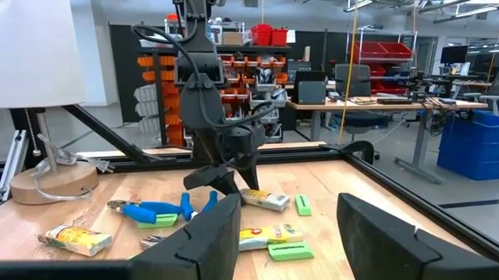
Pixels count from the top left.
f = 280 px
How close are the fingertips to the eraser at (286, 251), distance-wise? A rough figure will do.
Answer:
It's 270 mm.
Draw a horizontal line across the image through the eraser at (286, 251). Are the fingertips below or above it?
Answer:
The fingertips appear above the eraser at (286, 251) in the image.
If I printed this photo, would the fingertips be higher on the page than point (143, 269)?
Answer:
Yes.
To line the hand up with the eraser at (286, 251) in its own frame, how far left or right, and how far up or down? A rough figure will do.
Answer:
Shift 21 mm to the right and 183 mm down.
